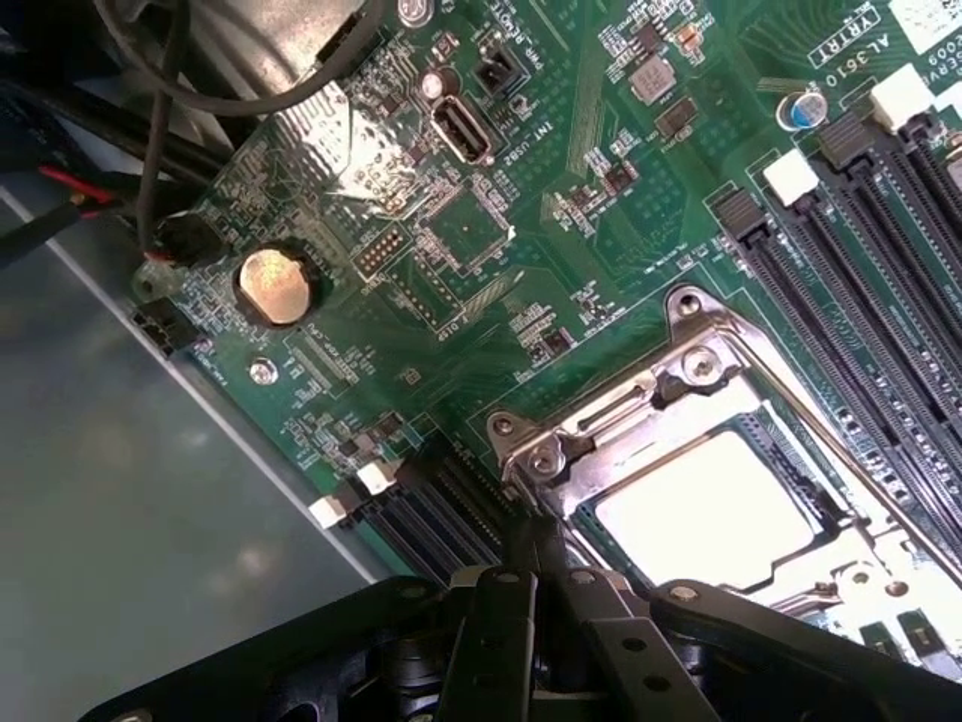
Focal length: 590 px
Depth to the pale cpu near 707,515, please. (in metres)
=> 0.146
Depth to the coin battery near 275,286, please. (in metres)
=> 0.151
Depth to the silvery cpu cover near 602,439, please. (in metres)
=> 0.147
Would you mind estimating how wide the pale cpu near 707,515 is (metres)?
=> 0.042
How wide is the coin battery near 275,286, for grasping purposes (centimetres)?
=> 2.1
